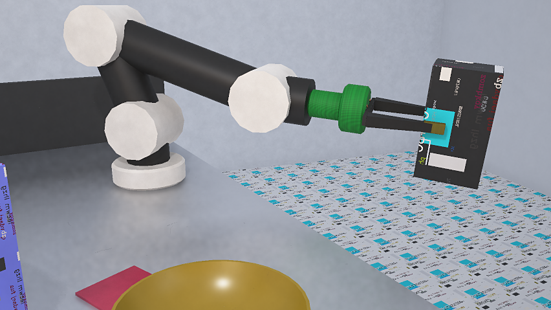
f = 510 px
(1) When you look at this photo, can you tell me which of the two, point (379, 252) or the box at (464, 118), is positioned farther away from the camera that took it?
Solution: That would be point (379, 252).
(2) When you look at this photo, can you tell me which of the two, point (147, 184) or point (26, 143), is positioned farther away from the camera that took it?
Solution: That would be point (26, 143).
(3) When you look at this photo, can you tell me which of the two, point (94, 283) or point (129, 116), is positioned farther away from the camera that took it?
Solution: That would be point (129, 116).
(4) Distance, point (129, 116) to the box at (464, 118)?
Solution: Best guess: 50.0 cm.
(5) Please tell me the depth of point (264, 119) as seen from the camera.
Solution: It's roughly 76.1 cm from the lens.
